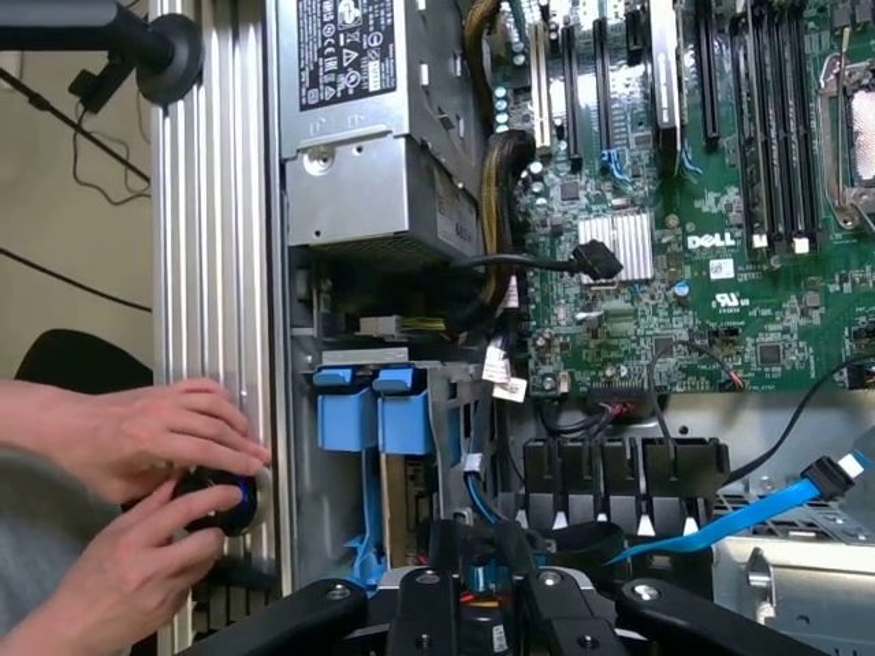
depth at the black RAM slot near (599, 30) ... 0.348 m
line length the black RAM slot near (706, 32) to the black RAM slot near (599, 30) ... 0.064 m
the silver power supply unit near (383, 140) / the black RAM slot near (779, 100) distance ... 0.243 m
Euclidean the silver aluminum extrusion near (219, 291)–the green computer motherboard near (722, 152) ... 0.409 m
